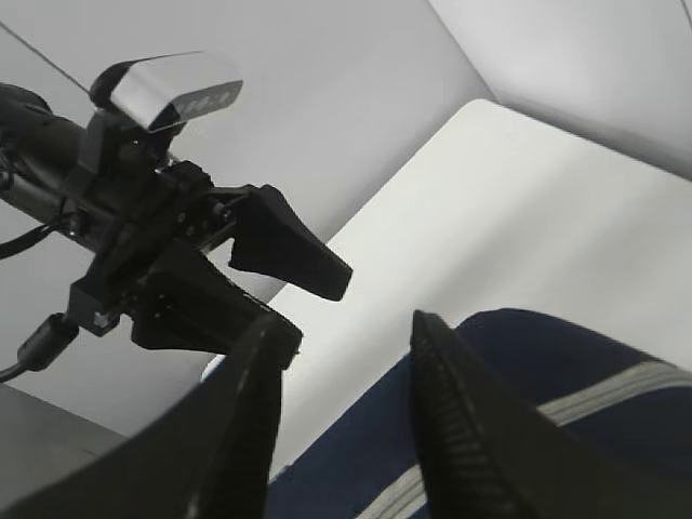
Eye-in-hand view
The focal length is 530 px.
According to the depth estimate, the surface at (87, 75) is 67 centimetres from the camera.
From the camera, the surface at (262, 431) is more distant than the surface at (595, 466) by 3 centimetres.
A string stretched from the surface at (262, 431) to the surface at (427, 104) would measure 78 centimetres.
